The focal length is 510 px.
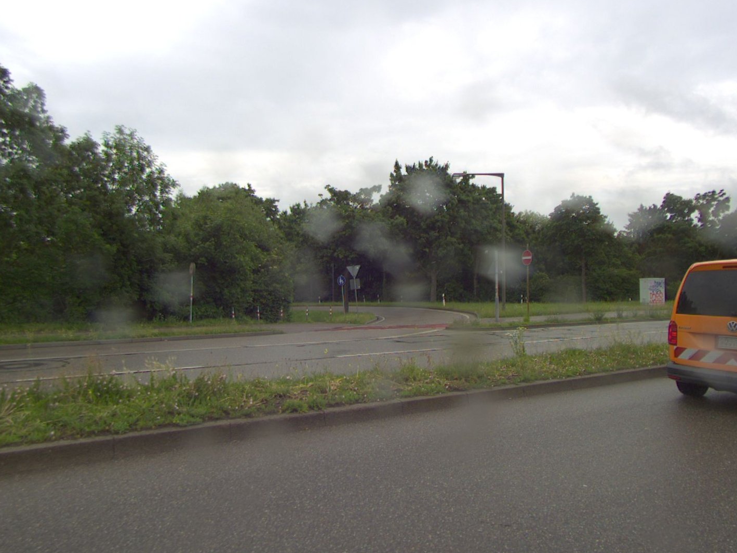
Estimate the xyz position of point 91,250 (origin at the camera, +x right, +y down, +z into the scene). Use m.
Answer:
(-11.30, -1.04, 20.10)

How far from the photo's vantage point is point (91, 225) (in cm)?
1884

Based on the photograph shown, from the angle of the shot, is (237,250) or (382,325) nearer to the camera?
(382,325)

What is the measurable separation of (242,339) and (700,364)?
1129 centimetres

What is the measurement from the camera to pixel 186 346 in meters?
12.6

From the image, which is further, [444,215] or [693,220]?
[693,220]

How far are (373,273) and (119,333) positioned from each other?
6228 centimetres

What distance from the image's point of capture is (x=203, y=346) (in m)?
12.2

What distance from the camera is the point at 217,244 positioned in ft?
83.8

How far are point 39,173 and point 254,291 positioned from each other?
13.7m

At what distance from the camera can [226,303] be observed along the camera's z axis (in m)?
26.9

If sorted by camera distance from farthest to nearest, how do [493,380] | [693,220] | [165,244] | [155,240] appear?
[693,220]
[165,244]
[155,240]
[493,380]

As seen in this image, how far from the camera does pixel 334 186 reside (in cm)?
4085

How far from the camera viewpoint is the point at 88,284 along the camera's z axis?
20.5 m

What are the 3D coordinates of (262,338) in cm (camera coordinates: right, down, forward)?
(-304, 167, 1431)

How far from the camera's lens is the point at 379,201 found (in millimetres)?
49350

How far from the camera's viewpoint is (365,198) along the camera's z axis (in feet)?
137

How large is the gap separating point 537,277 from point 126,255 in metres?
50.5

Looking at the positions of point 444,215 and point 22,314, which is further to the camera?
point 444,215

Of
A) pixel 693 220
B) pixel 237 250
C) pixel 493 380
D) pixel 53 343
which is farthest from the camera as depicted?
pixel 693 220

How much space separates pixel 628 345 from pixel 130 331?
15.0 m

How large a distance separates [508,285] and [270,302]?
38.5 m

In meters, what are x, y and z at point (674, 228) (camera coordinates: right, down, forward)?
(33.35, -5.07, 58.67)
